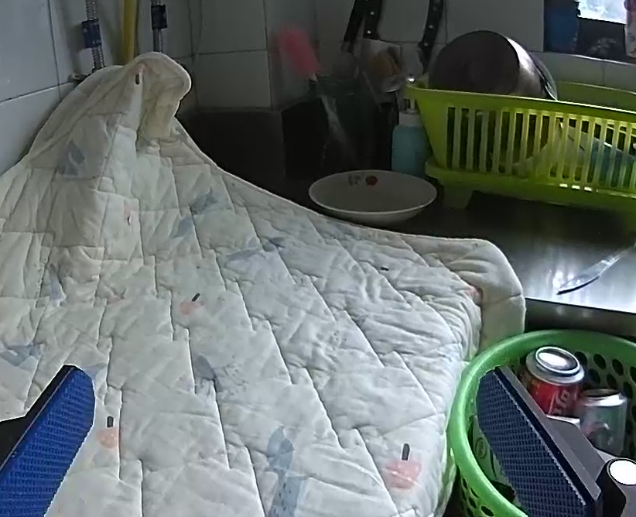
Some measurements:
Query: What depth does the camera see the quilted cloth at (143, 340) at, in centimetres? Return JSON.
Result: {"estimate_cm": 42.2}
Query: Distance between the spot at pixel (162, 86) and the quilted cloth at (143, 340) please
(in centimetres) Return JSON.
Result: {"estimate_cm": 31.3}
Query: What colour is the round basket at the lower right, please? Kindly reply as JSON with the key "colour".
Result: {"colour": "green"}
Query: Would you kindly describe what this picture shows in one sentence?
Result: A pale quilt with a faint printed pattern covers much of a dim, tiled kitchen area, with a bowl, a rack of dishes and a basket of drink cans nearby, and gripper jaws at the lower edges.
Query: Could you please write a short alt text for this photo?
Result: A quilted cloth draped over a kitchen counter beside a bowl and a dish rack.
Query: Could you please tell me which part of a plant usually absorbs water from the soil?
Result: The roots
